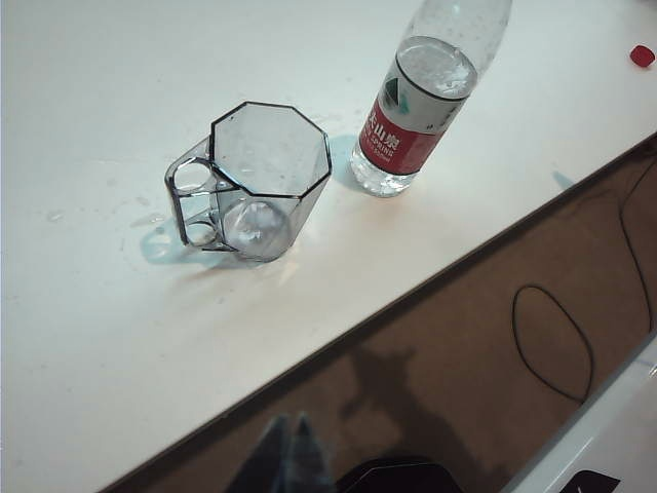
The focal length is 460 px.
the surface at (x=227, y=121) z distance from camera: 312 mm
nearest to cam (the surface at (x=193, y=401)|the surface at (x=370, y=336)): the surface at (x=193, y=401)
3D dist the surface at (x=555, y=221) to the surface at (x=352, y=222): 1214 mm
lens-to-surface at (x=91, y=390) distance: 303 mm
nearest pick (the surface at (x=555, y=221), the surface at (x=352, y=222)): the surface at (x=352, y=222)
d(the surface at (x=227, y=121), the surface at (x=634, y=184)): 1732 mm
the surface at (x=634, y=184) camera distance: 1634 mm
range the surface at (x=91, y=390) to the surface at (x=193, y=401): 64 mm
